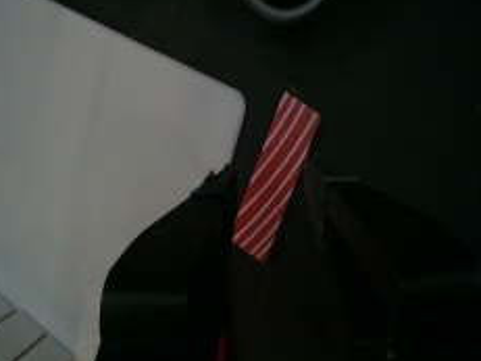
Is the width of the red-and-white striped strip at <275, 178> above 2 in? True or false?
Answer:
false
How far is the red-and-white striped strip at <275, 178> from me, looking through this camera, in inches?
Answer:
Around 8 in.
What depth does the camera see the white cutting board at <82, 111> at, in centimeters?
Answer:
22 cm from the camera.
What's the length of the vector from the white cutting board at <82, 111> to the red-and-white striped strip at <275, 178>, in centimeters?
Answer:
roughly 13 cm
